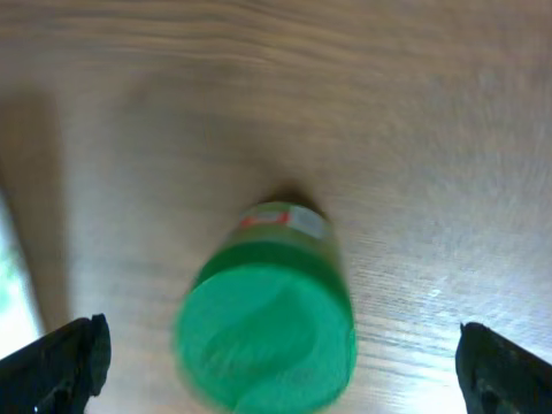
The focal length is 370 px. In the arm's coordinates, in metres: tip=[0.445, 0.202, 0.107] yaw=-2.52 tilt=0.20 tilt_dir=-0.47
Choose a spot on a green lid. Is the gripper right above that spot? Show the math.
Green lid: pixel (265, 328)
Where the gripper would land: (281, 288)
Error right in the image ≈ -0.005 m
Error up in the image ≈ -0.015 m
Image right, in the arm's axes = (cos(yaw), sin(yaw)) = (cos(-2.52), sin(-2.52)) = (-0.813, -0.582)
Image up, in the arm's axes = (-sin(yaw), cos(yaw)) = (0.582, -0.813)
Move = error right × image right + error up × image up = -0.005 × (-0.813, -0.582) + (-0.015) × (0.582, -0.813) = (-0.005, 0.015) m
New position = tip + move = (0.445, 0.202) + (-0.005, 0.015) = (0.440, 0.217) m
Length of the move = √((-0.005)² + 0.015²) = 0.016 m
Lined up (within 0.02 m)? 0.016 < 0.02, so yes
